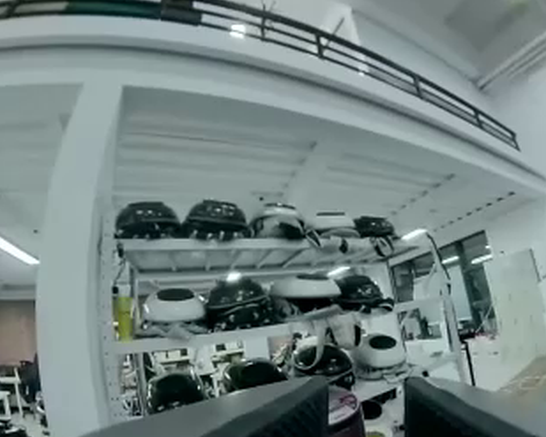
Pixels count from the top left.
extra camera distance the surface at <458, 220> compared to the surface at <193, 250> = 9.9 feet
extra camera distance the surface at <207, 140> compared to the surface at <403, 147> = 1.0 feet
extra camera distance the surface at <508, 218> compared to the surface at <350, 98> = 5.3 feet
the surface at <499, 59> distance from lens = 10.7 feet
